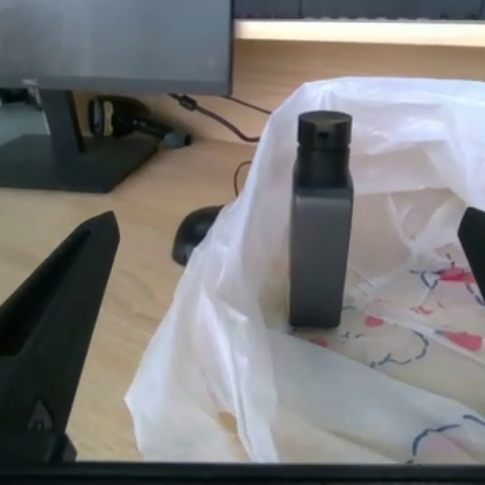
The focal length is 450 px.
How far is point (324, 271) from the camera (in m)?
0.278
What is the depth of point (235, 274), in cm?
25.8
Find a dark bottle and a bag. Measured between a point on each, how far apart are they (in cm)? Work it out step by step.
Dark bottle: pixel (322, 189), depth ≈ 25.8 cm
Bag: pixel (388, 390), depth ≈ 25.1 cm
Gap across the image ≈ 12.0 cm
Depth gap = 25.8 - 25.1 = 0.7 cm
Straight-line distance = √(gap across the image² + depth gap²) = √(12.0² + 0.7²) = 12.0 cm
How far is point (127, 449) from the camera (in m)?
0.227
